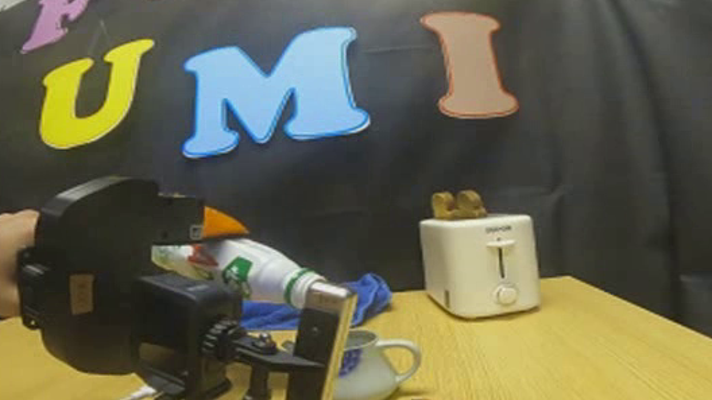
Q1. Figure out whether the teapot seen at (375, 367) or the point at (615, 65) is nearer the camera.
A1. The teapot seen at (375, 367).

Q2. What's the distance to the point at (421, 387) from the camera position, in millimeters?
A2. 324 mm.

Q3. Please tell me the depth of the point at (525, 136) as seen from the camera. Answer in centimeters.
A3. 75.6 cm.

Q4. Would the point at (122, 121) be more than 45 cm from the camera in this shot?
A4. Yes.

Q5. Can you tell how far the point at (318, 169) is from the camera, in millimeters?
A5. 768 mm.

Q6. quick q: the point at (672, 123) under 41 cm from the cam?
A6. No.

